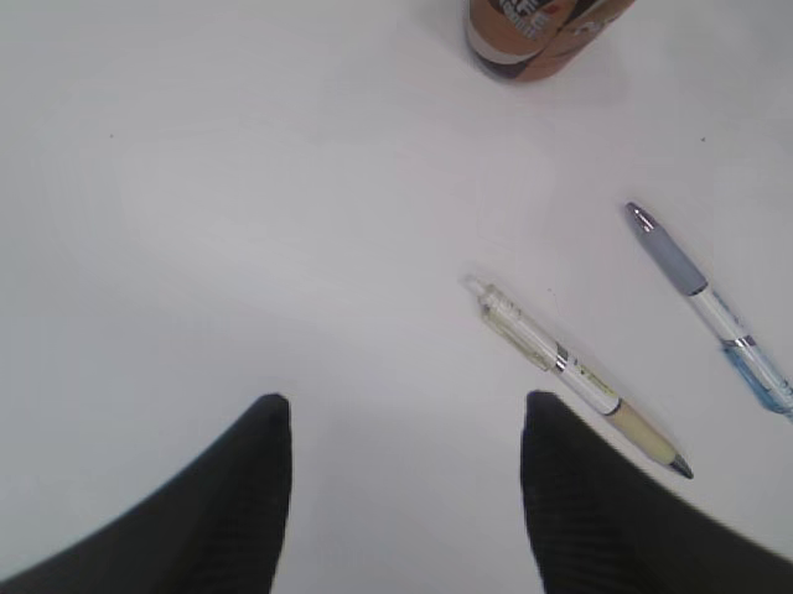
Query: Which way to the blue pen seen at 713,311 from the tool tip, left or right? Answer in JSON.
Result: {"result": "right"}
Query: Tell me the sideways distance I'd have to cover to line up with the beige-grip pen seen at 576,378. [centimetres] Answer in JSON. Count right as positive.
Result: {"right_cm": 8.2}
Query: How far forward must the end effector still travel before its fingertips draw even with the beige-grip pen seen at 576,378, in centimetres? Answer in JSON.
Result: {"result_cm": 15.3}
